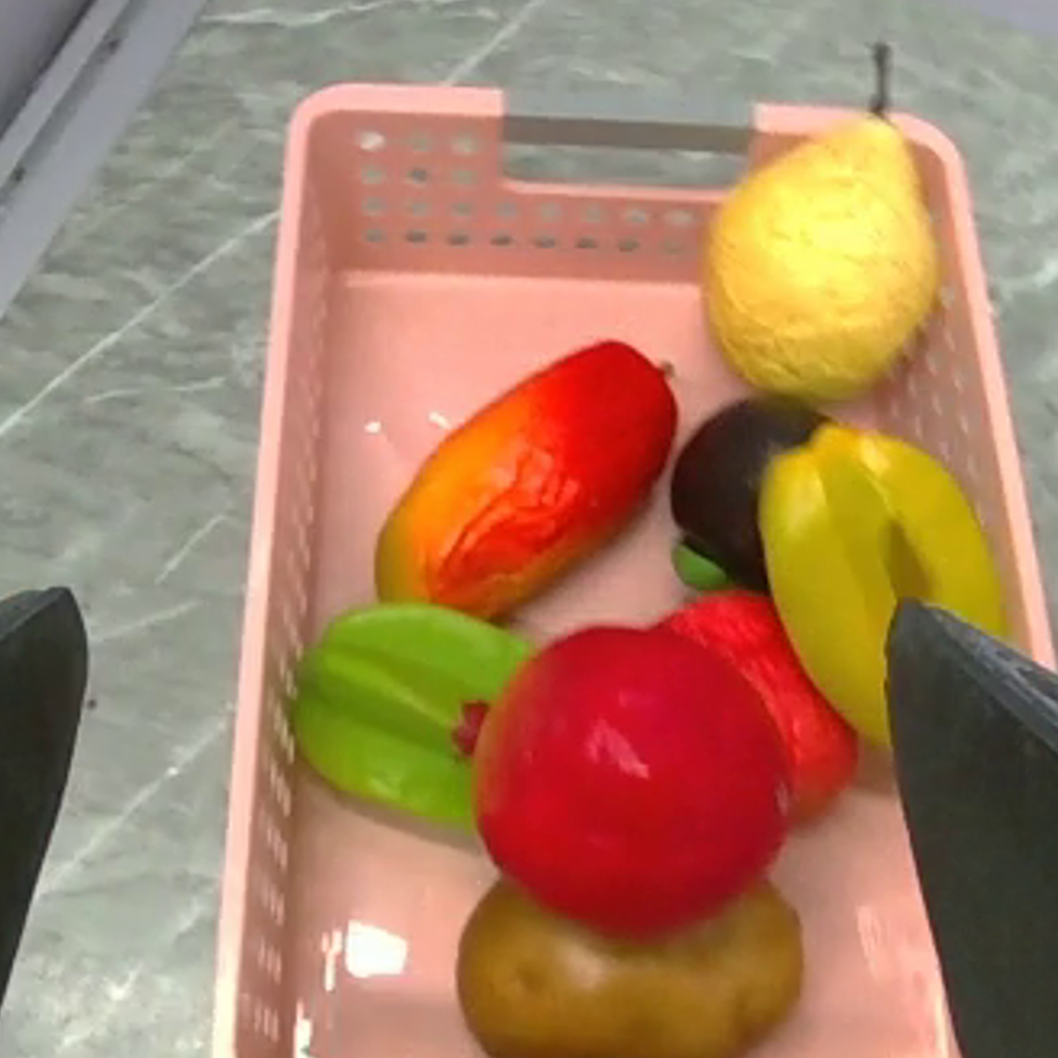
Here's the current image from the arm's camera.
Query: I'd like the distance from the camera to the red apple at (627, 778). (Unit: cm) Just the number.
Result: 31.0
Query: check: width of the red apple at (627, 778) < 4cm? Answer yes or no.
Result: No.
